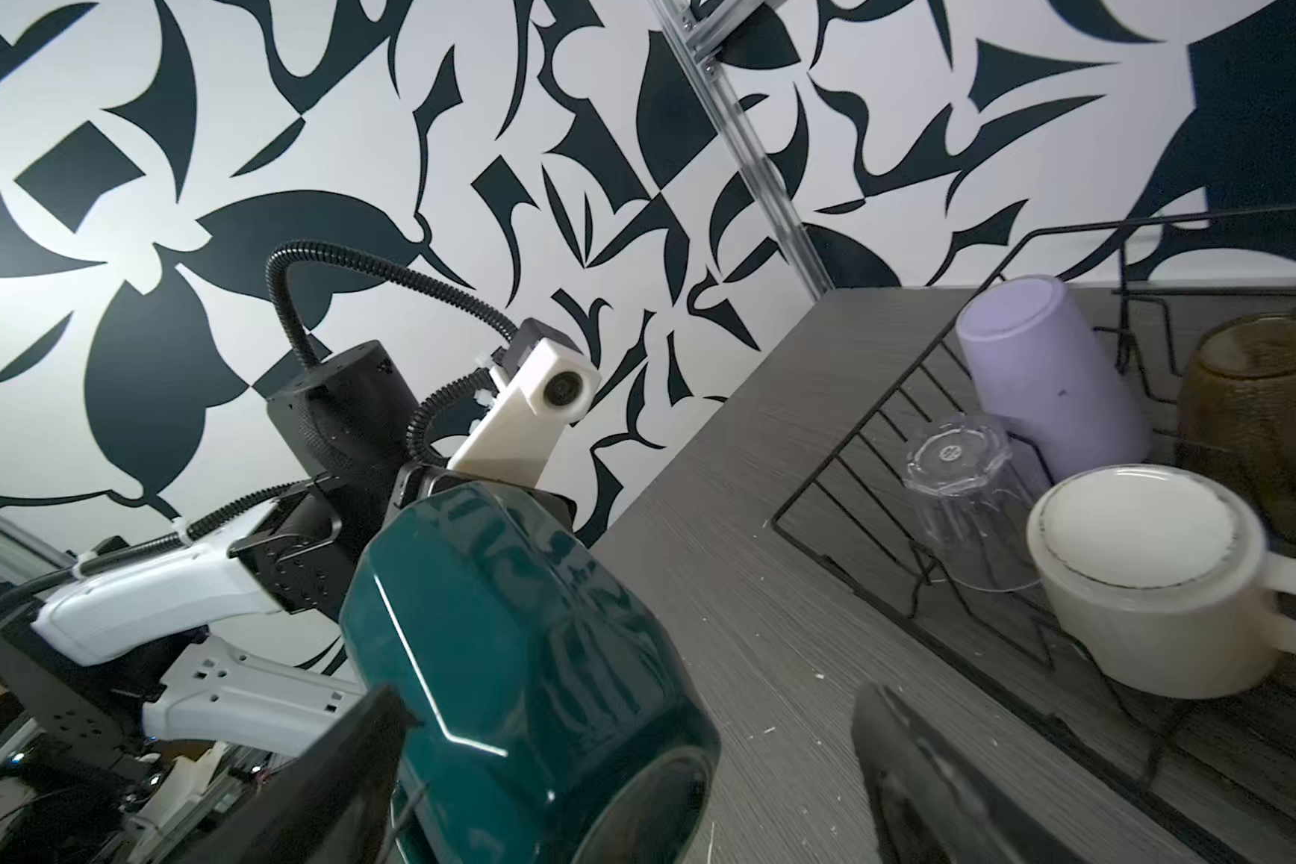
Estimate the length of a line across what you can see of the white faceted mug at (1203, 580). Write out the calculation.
True size ≈ 10.0 cm
Edges: (1203, 477), (1203, 697)
Apparent size = 697 - 477 = 220 px
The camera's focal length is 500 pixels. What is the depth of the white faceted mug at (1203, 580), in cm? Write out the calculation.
Depth = focal length × true size / apparent size = 500 × 10.0 / 220 = 22.7 cm
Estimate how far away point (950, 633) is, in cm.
36.7
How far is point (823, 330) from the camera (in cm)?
76.0
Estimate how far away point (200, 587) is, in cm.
33.3
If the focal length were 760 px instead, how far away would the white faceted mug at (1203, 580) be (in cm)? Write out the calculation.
Depth = focal length × true size / apparent size = 760 × 10.0 / 220 = 34.5 cm
